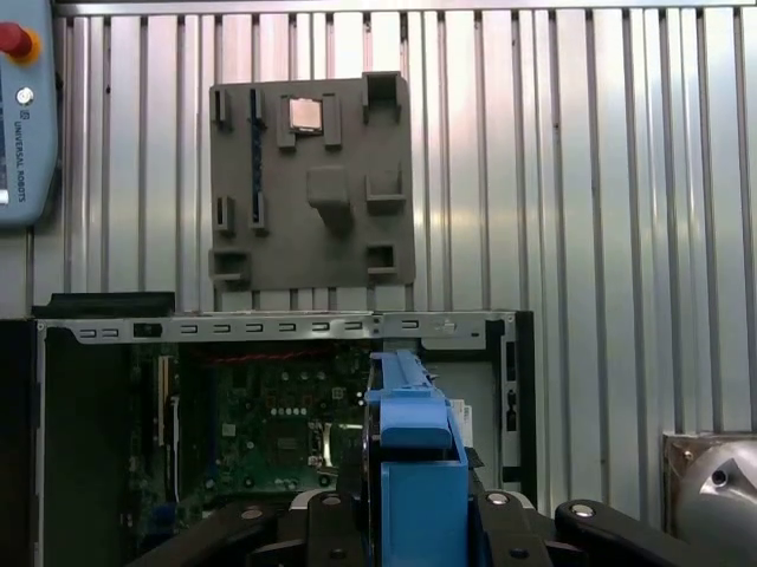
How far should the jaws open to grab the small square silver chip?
about 3.1 centimetres
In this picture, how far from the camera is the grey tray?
about 34.4 centimetres
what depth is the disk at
about 11.6 centimetres
